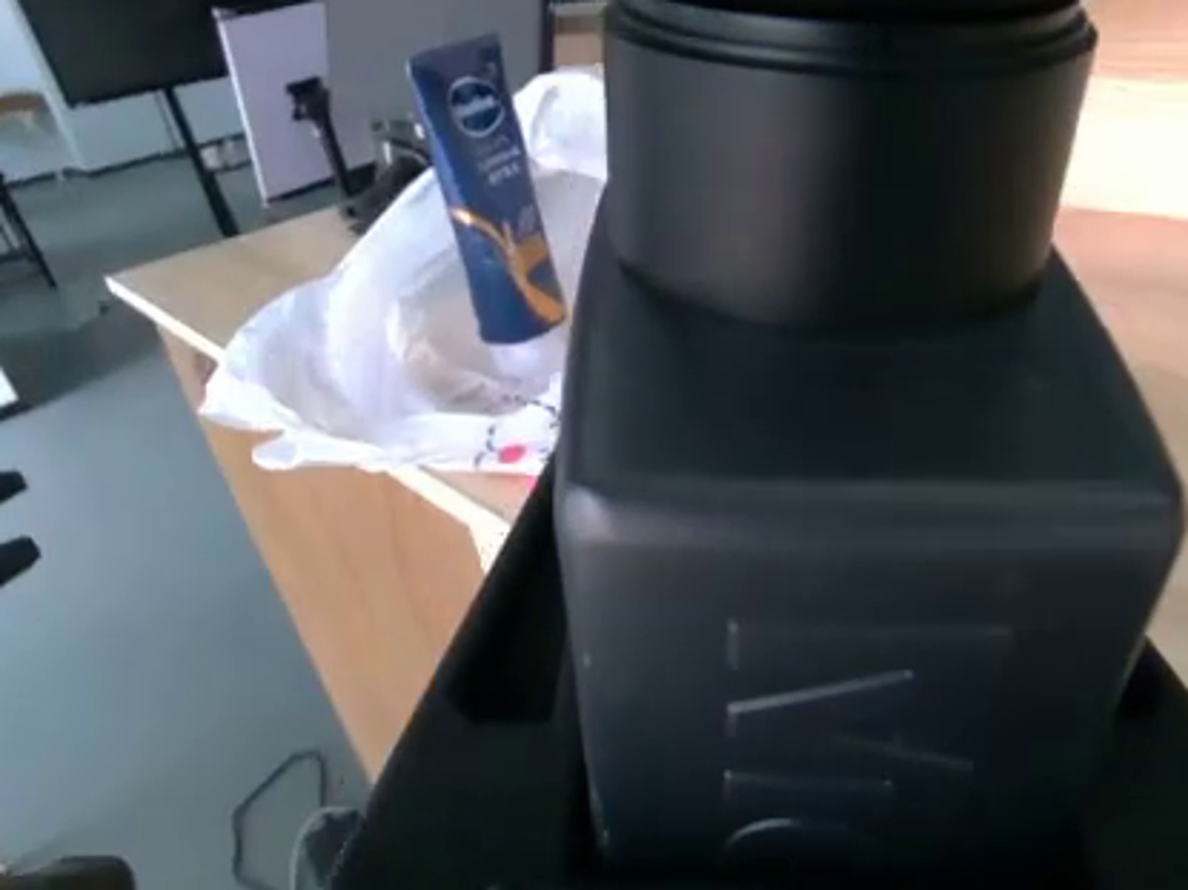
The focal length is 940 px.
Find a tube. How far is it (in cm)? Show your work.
Location: (482, 218)
Endpoints: (448, 203), (531, 181)
Apparent span = sqrt((531 - 448)^2 + (203 - 181)^2) = 86 px
Physical span ≈ 5.0 cm
Distance from the camera = focal length * physical span / apparent span = 940 * 5.0 / 86 = 54.7 cm
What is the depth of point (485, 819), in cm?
7.0
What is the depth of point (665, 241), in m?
0.065
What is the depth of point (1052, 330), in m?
0.066
